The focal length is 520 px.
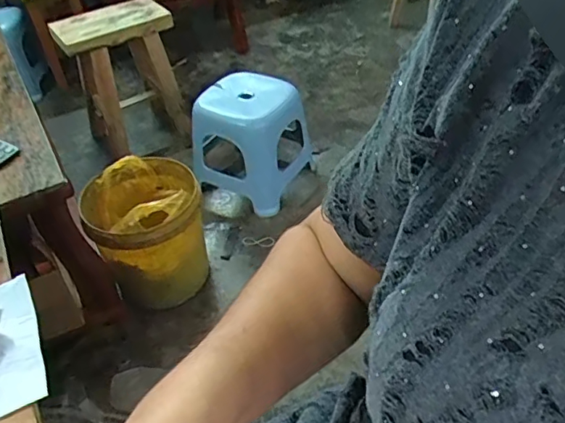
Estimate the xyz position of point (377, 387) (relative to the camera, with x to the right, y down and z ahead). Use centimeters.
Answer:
(4.4, 8.2, 24.2)

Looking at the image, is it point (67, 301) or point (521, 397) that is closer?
point (521, 397)

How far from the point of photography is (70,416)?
3.525 ft

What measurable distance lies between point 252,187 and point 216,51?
1.015 m

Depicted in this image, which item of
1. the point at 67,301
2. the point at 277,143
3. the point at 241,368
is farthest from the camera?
the point at 277,143

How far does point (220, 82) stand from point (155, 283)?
58.7 centimetres

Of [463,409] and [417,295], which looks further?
[417,295]

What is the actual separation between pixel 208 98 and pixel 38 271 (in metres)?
0.627

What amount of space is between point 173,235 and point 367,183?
0.881 m

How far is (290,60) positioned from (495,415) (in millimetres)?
2118

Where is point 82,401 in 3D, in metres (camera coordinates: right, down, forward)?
(-0.429, 0.408, 1.113)

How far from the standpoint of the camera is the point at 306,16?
2508 millimetres

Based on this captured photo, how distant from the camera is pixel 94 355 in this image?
1169 millimetres

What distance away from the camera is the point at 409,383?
22.3cm

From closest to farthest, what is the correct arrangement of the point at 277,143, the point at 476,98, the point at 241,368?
the point at 476,98
the point at 241,368
the point at 277,143

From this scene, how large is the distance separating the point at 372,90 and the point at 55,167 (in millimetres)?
1405

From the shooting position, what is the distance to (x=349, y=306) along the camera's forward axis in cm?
38.0

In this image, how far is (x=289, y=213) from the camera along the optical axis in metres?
1.583

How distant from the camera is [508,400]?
19.3cm

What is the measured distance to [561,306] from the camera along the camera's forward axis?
0.187 metres

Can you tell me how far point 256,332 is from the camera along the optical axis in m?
0.305

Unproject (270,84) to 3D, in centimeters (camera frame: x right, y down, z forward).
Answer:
(-3.5, -36.5, 149.1)

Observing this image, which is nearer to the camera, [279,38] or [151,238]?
[151,238]
